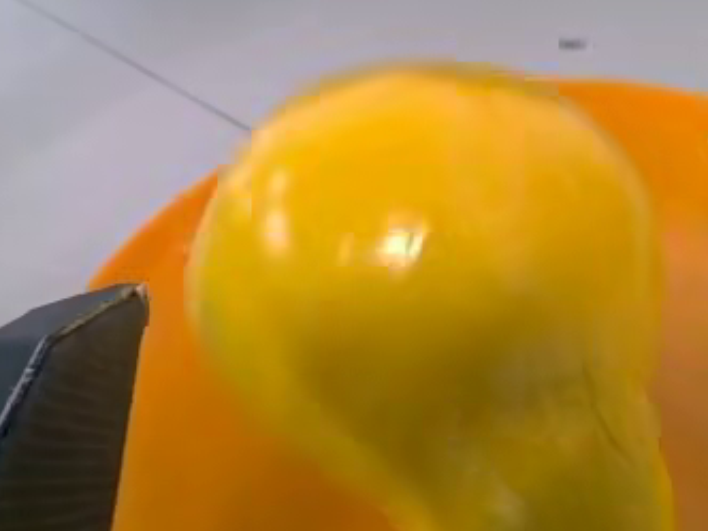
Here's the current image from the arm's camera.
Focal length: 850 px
I'm wondering how far the spot at x=18, y=152 is from the yellow fruit located at x=436, y=333. (in inches)
About 9.9 inches
Checking: how far is the yellow fruit located at x=436, y=333 from my camera right now, in inches?
About 4.2 inches
I'd like the distance from the camera to the spot at x=237, y=286. (in inches)
About 4.7 inches
What is the direct line distance between the spot at x=638, y=201 and the spot at x=517, y=457, in inches?
About 1.7 inches
Could you tell me how far apart the spot at x=570, y=427 and the spot at x=344, y=214 really are, in inches?
About 1.6 inches
the depth at the spot at x=638, y=201, in inches?
About 5.0 inches
How far does the spot at x=344, y=214 lie from the point of view of this shot, in inches?
About 4.5 inches
distance camera the spot at x=570, y=427
(in inches)
About 4.2 inches
